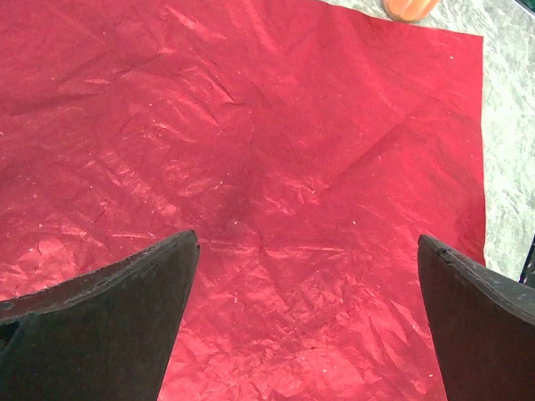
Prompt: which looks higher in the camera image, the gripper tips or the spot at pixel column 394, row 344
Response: The gripper tips are higher in the camera image.

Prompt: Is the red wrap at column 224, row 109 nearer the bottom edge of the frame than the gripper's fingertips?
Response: No.

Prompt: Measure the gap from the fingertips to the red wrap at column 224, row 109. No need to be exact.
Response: Around 24 centimetres, I'd say.

